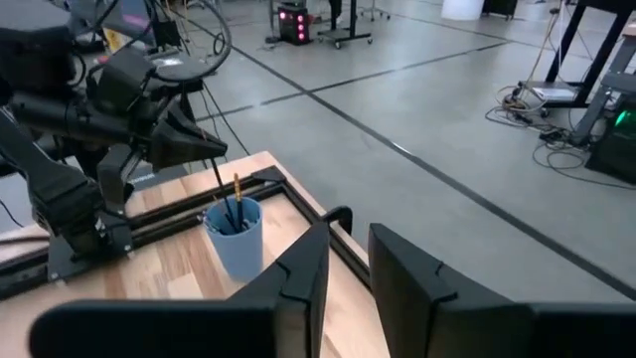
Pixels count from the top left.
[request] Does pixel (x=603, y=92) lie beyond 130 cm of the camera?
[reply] Yes
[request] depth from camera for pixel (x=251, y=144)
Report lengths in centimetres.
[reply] 261 cm from the camera.
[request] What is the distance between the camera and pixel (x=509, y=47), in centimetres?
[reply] 460 cm.
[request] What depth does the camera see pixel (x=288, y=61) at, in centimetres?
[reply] 429 cm, roughly.
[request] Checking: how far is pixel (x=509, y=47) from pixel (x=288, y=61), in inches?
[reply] That's roughly 125 in.
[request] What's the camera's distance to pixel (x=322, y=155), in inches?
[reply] It's about 97 in away.
